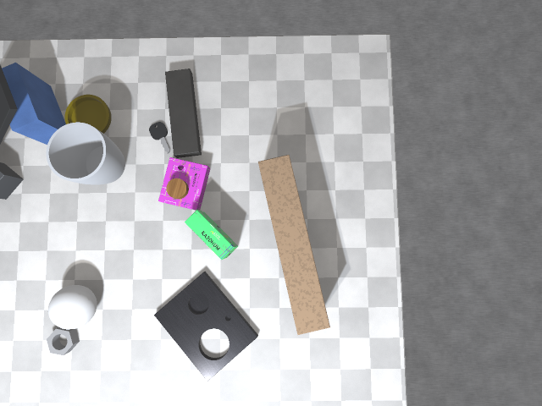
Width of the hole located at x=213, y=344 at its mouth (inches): 1.6
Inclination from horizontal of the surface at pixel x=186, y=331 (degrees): 0
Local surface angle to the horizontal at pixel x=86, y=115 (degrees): 0
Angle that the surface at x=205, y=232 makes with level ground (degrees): 0
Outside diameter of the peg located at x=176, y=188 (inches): 1.1
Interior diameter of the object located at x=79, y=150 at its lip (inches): 2.7
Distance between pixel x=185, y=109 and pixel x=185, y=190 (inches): 4.7
